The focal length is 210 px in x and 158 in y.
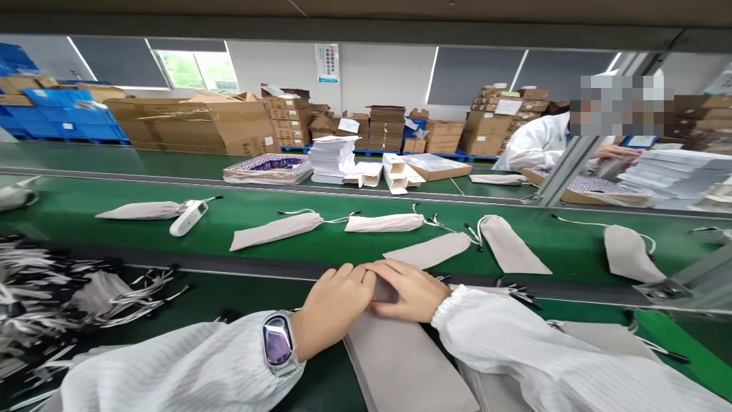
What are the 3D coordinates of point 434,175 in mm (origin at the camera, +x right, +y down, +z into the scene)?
(248, -149, 747)

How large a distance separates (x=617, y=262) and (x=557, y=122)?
0.793 metres

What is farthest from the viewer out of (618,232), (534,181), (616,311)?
(534,181)

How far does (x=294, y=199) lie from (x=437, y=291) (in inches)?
19.13

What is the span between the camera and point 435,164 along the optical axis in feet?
2.626

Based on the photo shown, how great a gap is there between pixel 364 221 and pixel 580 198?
656 mm

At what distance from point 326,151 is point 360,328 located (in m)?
0.561

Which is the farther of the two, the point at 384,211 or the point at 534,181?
the point at 534,181

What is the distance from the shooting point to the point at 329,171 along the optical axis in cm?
68.1

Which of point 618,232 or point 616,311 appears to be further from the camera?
point 618,232

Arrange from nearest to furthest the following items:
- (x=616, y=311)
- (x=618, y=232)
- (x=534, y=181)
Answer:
(x=616, y=311)
(x=618, y=232)
(x=534, y=181)

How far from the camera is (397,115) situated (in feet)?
9.190

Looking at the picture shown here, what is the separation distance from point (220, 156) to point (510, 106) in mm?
3321

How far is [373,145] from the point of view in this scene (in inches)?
124.96

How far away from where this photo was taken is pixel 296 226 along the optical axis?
0.454 m

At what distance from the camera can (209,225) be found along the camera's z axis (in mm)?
528

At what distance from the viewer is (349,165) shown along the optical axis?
0.740 metres

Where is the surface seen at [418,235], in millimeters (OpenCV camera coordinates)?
(121, 88, 494)

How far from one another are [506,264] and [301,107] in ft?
11.879

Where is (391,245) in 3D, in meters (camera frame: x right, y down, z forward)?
(0.054, 0.109, 0.456)

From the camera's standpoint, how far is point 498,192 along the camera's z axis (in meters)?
0.763

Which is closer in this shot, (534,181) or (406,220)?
(406,220)

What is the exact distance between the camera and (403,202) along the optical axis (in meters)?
0.599
